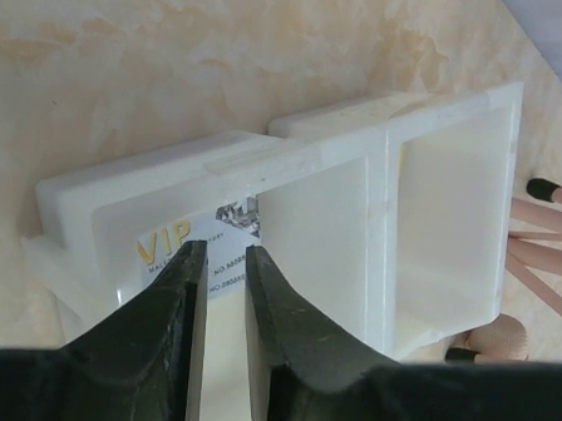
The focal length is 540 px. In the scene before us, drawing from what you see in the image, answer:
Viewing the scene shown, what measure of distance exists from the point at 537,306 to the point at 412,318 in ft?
1.079

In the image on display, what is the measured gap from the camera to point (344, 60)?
12.13 inches

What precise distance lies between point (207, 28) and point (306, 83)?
2.84 inches

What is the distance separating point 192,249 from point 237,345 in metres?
0.172

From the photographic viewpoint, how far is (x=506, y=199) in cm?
31.0

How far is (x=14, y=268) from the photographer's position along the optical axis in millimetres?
201

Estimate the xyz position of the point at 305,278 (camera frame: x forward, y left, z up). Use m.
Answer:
(0.255, -0.010, -0.031)

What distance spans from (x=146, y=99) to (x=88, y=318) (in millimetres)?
102

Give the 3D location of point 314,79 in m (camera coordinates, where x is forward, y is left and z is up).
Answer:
(0.295, -0.017, 0.071)

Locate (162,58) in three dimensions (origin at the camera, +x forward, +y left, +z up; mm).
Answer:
(225, 51, 65)

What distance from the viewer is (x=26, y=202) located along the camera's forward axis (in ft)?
0.650

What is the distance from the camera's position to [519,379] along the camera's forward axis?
35 millimetres

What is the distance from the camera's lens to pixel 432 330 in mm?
364

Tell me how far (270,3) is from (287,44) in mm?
23

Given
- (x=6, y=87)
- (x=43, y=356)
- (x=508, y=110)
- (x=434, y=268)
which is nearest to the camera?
(x=43, y=356)

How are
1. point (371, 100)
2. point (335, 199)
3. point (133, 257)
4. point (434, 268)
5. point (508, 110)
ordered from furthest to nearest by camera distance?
point (434, 268) → point (371, 100) → point (508, 110) → point (335, 199) → point (133, 257)

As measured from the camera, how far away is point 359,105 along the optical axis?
0.981ft

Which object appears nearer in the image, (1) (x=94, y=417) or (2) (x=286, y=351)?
(1) (x=94, y=417)

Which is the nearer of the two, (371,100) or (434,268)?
(371,100)

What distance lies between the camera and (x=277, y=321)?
0.092m

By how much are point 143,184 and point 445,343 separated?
0.386m

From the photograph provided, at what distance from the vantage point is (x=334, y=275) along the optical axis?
0.791 feet

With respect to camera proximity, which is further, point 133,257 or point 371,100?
point 371,100
